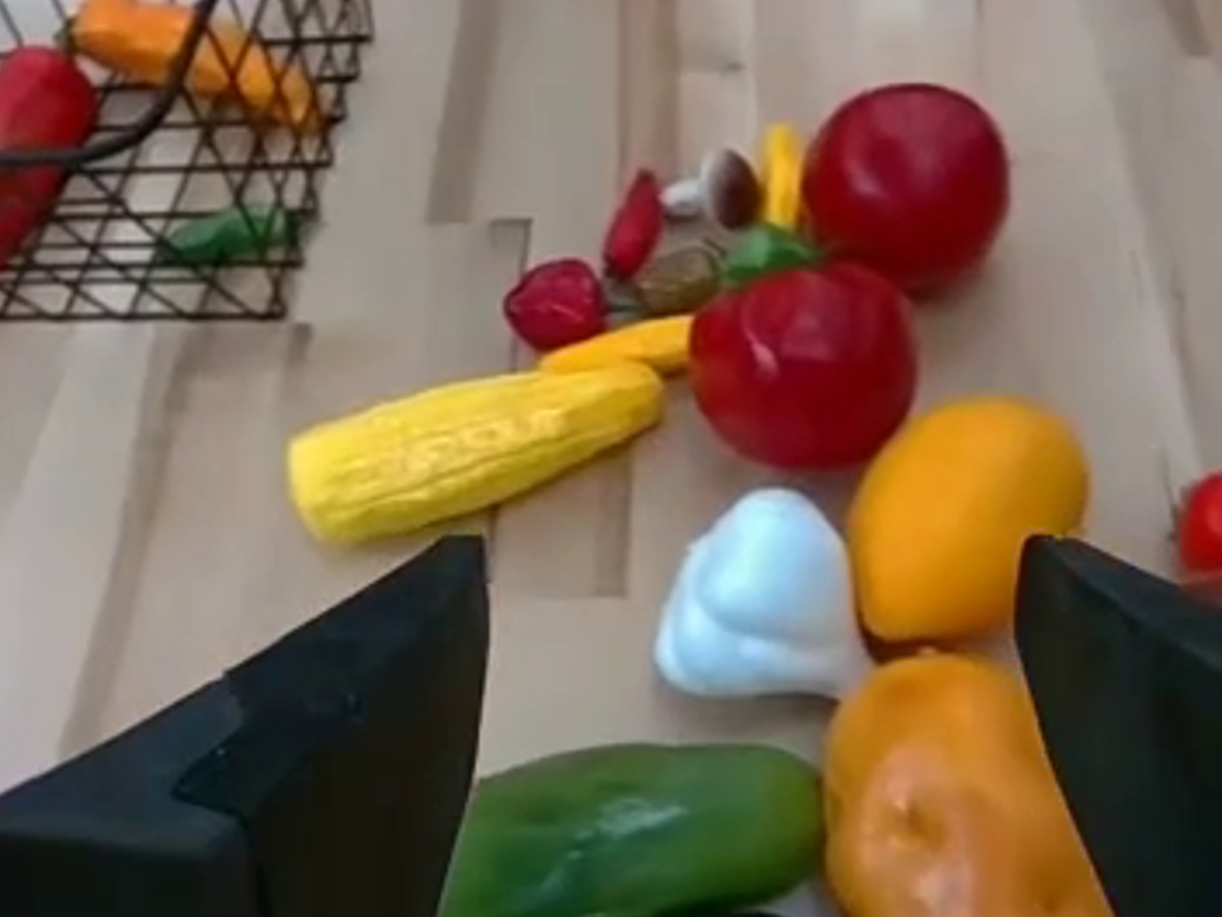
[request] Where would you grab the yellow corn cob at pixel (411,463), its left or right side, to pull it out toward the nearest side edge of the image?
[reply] left
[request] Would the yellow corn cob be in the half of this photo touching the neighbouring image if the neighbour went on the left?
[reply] yes
